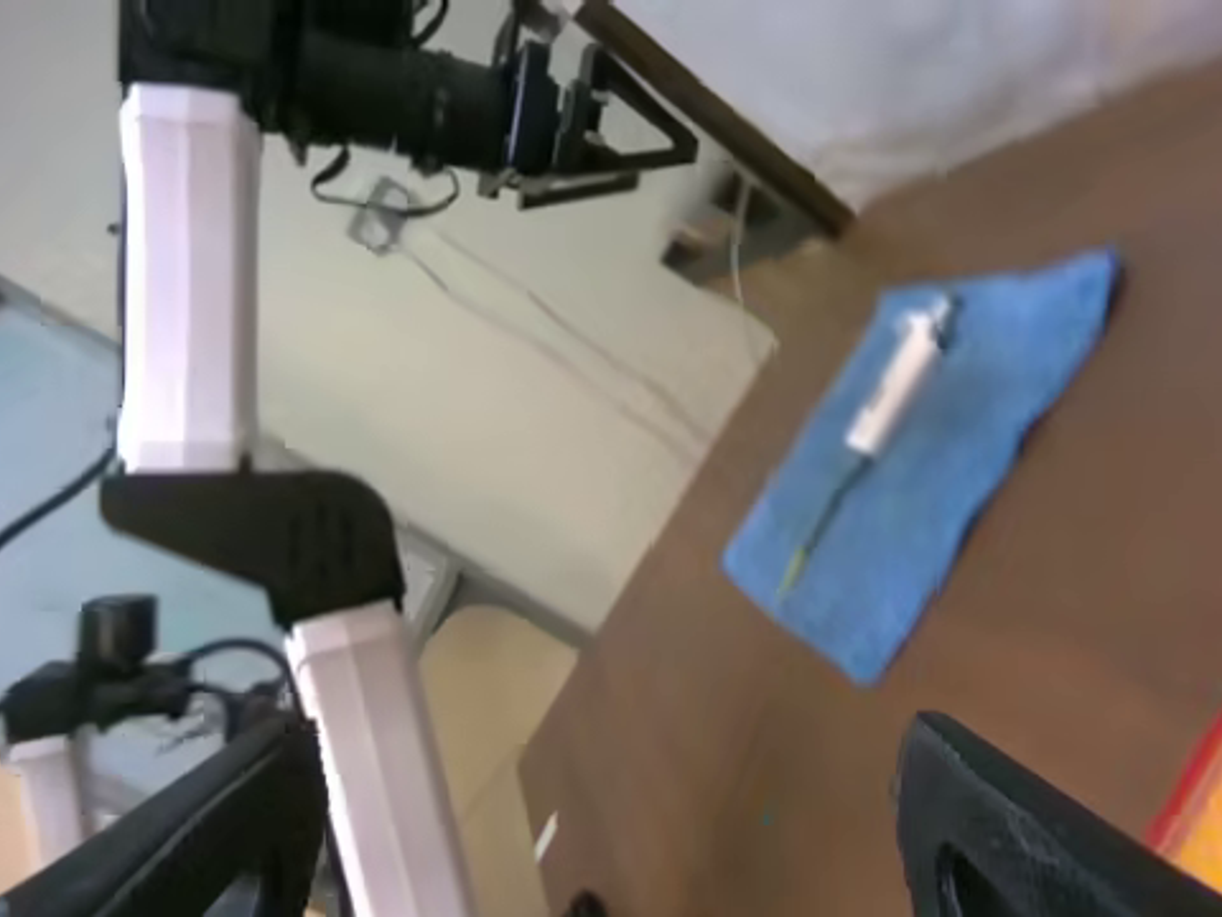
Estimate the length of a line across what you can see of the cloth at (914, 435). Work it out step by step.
Actual size ≈ 30.9 cm
Endpoints: (790, 629), (1017, 276)
Size in pixels = √((1017 - 790)² + (629 - 276)²) = 420 px
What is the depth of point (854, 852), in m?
0.445
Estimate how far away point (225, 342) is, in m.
0.409
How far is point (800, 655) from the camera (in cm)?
59.4
